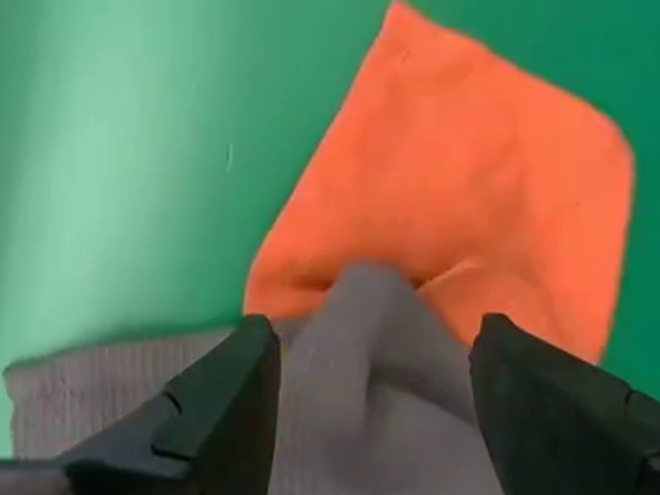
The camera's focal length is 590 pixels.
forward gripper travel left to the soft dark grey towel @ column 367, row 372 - 8.6 centimetres
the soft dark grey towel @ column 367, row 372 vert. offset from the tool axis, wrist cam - 6.0 centimetres down
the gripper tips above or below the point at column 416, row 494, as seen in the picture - above
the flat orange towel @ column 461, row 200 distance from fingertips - 13.4 centimetres
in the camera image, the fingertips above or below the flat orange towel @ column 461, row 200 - below
